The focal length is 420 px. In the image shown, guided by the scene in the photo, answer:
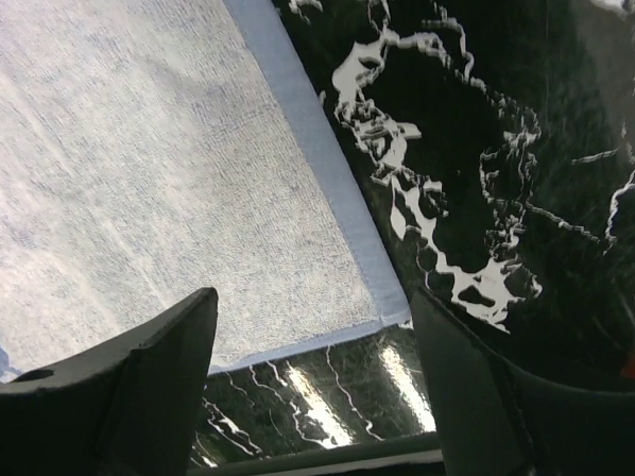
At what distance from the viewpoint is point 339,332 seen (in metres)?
0.229

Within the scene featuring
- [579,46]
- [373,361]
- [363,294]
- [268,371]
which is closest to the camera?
[579,46]

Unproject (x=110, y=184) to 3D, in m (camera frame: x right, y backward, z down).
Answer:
(-0.106, -0.212, -0.027)

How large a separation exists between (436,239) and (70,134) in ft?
0.602

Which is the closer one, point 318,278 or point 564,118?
point 564,118

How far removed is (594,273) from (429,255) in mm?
72

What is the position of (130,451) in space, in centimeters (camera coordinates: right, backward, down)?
(-3.6, -8.0, 4.1)

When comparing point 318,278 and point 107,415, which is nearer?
point 107,415

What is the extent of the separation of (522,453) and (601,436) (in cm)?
2.0

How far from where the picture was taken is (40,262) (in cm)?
25.0

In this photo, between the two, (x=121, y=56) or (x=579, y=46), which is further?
(x=121, y=56)

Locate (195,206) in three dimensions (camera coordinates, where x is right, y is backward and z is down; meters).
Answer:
(-0.061, -0.208, -0.016)

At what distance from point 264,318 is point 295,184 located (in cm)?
8.4

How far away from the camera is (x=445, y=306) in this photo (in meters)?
0.121

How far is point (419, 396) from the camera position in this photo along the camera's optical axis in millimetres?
241

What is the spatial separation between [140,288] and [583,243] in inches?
9.07

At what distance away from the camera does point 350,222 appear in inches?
7.71

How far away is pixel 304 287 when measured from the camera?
0.219 m

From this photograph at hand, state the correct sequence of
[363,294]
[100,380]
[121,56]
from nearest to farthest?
[100,380] < [121,56] < [363,294]

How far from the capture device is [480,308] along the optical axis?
0.204 meters

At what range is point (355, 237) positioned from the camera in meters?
0.199

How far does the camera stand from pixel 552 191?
0.170 meters

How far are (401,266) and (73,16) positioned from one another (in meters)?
0.181
